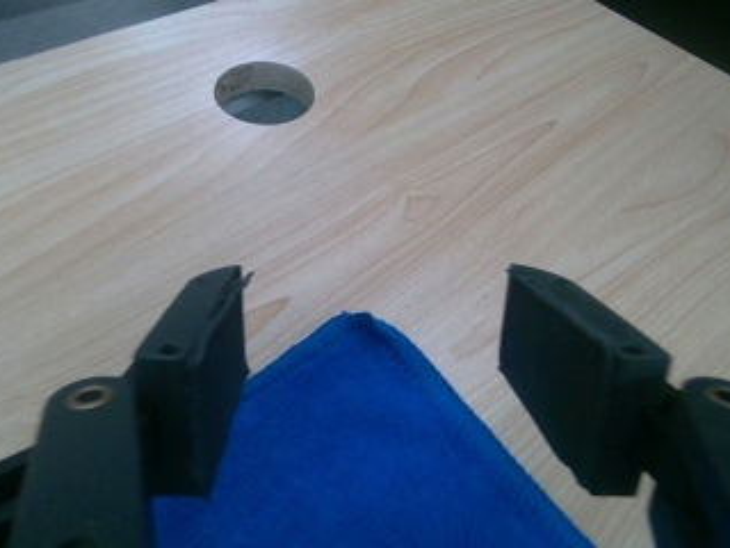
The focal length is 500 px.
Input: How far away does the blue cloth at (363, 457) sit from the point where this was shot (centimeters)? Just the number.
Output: 14.7
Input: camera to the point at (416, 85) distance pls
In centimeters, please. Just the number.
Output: 26.4
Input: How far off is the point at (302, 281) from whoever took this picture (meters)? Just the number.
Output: 0.184
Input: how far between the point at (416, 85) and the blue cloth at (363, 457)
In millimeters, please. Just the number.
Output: 195
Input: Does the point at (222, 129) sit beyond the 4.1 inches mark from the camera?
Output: yep
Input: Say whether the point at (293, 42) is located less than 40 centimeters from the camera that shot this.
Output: yep
